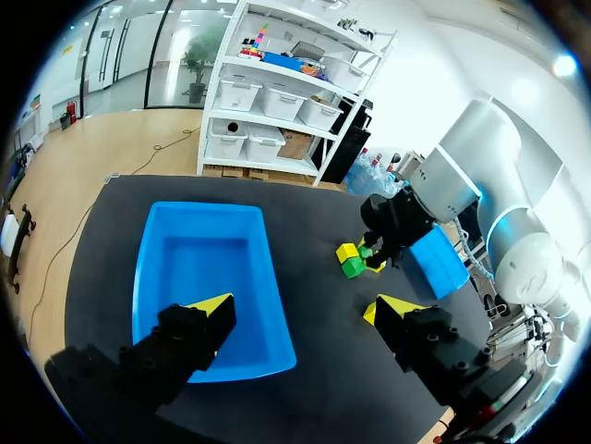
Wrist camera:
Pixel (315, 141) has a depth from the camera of 1847 mm.
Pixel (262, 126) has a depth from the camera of 1469 mm.
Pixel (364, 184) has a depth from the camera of 1897 mm.
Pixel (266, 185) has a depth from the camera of 452 mm.
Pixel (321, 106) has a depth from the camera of 1280 mm.
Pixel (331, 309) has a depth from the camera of 305 mm.
